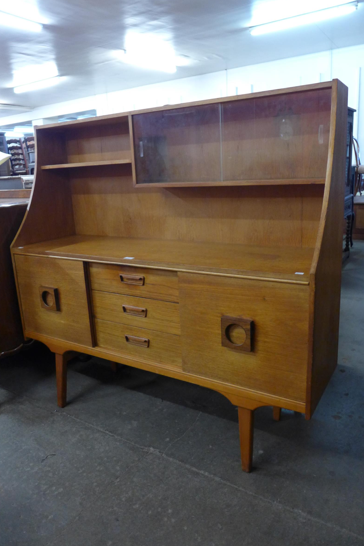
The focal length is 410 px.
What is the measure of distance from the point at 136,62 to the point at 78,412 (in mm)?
7373

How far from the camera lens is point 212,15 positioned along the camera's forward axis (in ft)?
17.9

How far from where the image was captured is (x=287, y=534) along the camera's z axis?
1345 mm

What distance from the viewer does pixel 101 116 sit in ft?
6.33

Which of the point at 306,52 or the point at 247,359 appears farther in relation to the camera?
the point at 306,52

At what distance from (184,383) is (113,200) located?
1111mm

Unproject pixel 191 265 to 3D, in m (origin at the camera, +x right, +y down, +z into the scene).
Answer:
(0.04, -0.03, 1.58)

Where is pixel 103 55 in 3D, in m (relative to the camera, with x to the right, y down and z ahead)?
(-1.38, -3.84, 7.20)

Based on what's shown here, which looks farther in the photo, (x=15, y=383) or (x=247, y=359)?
(x=15, y=383)

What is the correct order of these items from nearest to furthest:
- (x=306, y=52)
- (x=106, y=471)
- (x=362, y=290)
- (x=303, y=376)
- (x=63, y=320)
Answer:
(x=303, y=376) < (x=106, y=471) < (x=63, y=320) < (x=362, y=290) < (x=306, y=52)

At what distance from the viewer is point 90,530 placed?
140cm

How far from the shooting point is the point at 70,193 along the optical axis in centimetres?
249

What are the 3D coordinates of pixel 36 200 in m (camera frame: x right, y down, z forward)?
(-0.81, -0.41, 2.29)

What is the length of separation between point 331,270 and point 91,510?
4.07 feet

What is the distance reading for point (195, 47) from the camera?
6942 millimetres

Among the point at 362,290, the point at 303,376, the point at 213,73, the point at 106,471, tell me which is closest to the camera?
the point at 303,376

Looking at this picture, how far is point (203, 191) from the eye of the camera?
2.03 meters

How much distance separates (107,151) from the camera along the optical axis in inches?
90.5

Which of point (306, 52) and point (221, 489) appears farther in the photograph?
point (306, 52)

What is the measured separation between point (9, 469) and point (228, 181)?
151cm

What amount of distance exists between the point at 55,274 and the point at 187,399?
3.04ft

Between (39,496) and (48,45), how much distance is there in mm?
6748

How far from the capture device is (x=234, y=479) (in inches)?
62.6
